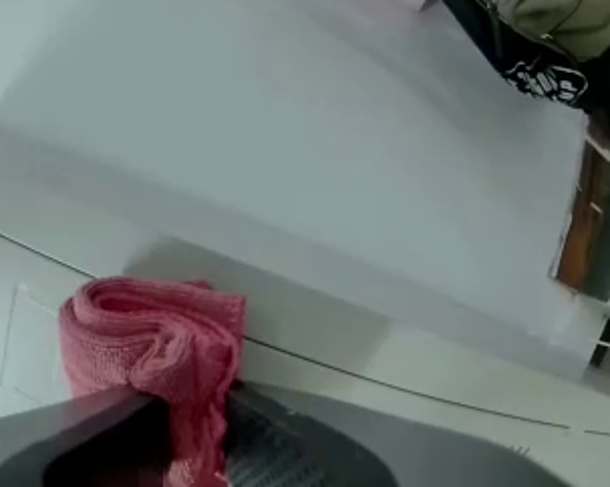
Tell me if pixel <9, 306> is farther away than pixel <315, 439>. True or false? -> True.
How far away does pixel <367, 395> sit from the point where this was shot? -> 146 mm.
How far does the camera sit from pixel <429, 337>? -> 150 mm.
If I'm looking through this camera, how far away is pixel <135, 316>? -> 93 mm.
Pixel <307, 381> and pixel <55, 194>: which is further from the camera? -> Pixel <307, 381>.
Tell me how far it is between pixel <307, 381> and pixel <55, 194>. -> 140 mm.
